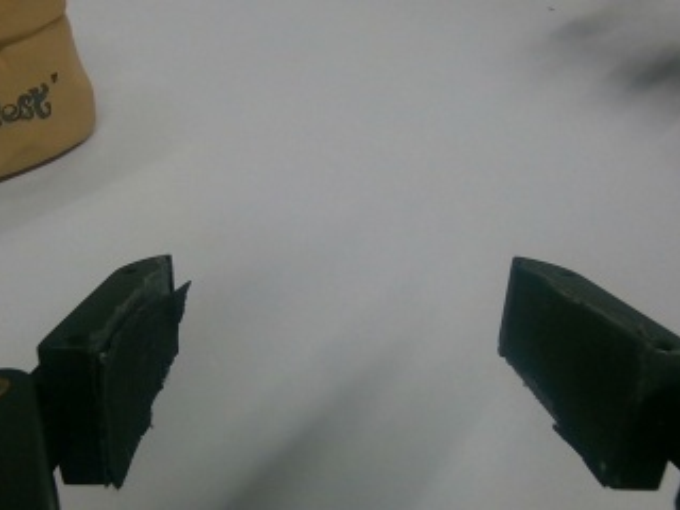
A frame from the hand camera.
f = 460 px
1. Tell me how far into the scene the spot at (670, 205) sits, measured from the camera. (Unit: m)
0.270m
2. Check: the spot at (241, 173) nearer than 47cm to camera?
yes
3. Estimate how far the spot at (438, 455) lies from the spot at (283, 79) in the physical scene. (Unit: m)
0.217m
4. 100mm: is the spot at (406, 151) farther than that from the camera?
yes
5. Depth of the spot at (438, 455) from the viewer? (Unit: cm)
15.8cm
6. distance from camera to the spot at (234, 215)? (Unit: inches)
8.0in
